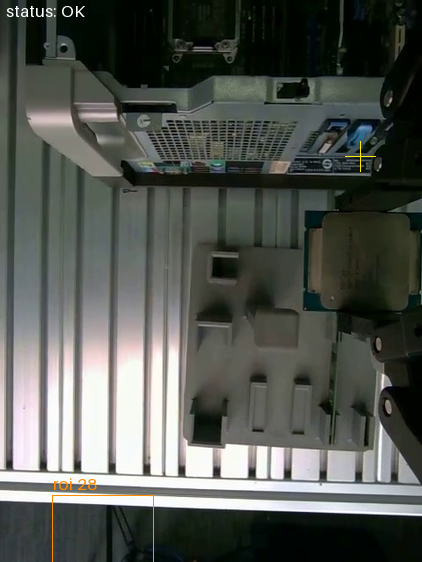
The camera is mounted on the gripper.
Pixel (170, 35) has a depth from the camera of 14 inches.
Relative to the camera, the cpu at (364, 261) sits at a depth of 6 inches.
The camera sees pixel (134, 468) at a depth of 16 inches.
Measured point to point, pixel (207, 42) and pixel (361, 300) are 13 inches apart.
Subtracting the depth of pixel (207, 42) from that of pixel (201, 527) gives 35 inches.
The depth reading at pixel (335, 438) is 14 inches.
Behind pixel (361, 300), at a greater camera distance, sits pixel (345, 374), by 9 inches.
